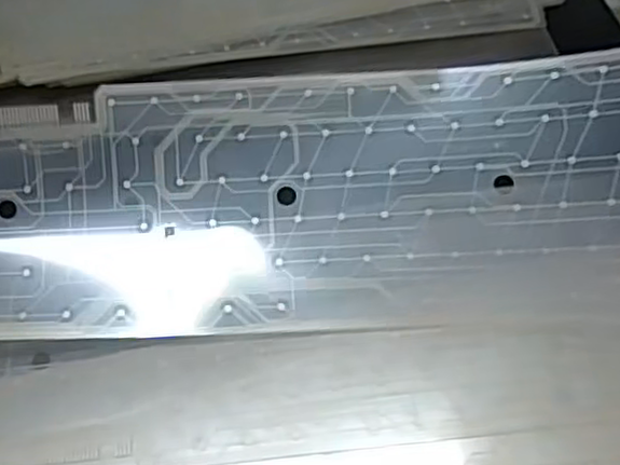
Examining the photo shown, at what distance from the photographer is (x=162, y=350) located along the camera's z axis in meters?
0.314

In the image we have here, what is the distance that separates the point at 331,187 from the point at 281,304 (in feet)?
0.183

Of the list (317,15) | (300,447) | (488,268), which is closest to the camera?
(300,447)

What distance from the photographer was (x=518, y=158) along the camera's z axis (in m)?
0.327

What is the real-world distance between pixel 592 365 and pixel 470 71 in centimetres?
13.2

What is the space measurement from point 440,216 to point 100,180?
0.492 feet

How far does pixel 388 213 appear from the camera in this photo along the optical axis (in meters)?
0.325

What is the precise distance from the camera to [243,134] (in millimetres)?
324

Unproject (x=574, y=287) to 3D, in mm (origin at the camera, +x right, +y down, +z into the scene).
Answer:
(109, 22, 320)

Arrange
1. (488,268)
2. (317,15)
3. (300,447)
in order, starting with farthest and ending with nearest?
(317,15), (488,268), (300,447)

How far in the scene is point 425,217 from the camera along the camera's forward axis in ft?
1.068

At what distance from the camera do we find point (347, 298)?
31.8 cm

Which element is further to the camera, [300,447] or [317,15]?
[317,15]

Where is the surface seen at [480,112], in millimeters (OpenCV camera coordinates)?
(73, -53, 329)

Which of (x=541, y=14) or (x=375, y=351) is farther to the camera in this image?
(x=541, y=14)

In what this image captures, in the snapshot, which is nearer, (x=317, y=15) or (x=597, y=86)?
(x=597, y=86)

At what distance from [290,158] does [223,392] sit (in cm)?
10.4

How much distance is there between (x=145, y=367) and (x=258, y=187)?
0.300 ft

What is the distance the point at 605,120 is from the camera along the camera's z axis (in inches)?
12.57

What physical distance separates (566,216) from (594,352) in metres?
0.057

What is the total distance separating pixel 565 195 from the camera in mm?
325

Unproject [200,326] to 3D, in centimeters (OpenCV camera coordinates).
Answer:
(-4.7, 3.9, 31.1)

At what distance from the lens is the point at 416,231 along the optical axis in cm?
32.5
